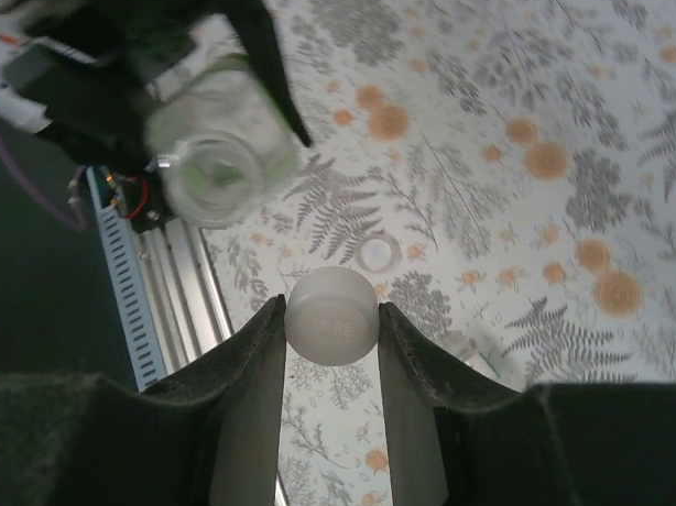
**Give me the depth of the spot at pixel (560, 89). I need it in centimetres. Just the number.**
45.5

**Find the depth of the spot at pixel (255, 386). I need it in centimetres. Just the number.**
8.8

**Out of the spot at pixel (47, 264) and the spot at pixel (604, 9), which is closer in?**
spot at pixel (604, 9)

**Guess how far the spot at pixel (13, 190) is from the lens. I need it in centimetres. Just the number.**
61.7

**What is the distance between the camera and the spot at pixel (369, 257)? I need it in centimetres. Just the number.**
46.6

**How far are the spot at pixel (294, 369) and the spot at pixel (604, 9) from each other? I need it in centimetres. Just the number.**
51.1

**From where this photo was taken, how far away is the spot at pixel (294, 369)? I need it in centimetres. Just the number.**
45.9

